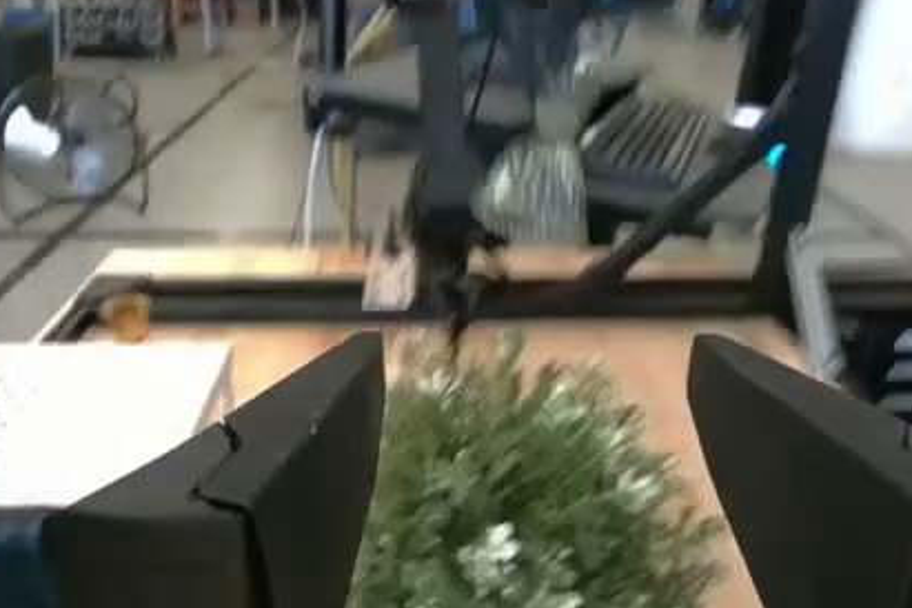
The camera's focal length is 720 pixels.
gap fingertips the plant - 204 millimeters
